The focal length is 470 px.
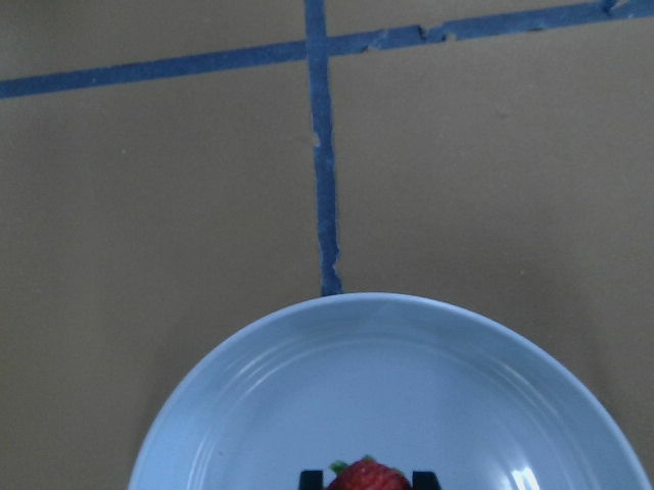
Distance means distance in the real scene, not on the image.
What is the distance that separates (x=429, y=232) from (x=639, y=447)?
4.66 inches

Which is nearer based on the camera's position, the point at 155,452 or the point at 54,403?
the point at 155,452

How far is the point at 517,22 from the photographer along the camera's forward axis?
207 millimetres

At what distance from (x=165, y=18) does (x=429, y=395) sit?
21.5 centimetres

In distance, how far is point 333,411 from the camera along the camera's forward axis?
201 millimetres

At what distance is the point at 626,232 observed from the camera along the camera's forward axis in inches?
7.63

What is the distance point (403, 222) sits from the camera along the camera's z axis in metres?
0.207

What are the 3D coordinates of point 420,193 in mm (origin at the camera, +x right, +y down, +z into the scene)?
(40, -22, 207)

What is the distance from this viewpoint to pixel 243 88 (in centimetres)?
22.2

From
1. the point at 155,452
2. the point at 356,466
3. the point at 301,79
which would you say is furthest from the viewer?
the point at 301,79

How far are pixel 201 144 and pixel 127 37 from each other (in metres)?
0.069

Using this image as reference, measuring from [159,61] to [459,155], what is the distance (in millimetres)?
149

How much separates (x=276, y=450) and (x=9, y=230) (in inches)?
6.65

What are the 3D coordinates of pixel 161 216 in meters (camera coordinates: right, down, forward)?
(-0.078, -0.013, 0.223)

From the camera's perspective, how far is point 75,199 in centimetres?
23.0

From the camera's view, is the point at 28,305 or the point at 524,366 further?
the point at 28,305

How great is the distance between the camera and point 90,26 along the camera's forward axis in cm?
23.7

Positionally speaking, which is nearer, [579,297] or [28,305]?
[579,297]

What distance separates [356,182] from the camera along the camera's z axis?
0.211 meters

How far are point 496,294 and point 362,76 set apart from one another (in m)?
0.113

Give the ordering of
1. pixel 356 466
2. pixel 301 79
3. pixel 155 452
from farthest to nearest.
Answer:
pixel 301 79
pixel 155 452
pixel 356 466

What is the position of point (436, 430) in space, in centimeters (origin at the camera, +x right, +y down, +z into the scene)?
(4.5, 7.7, 19.4)

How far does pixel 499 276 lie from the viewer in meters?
0.199
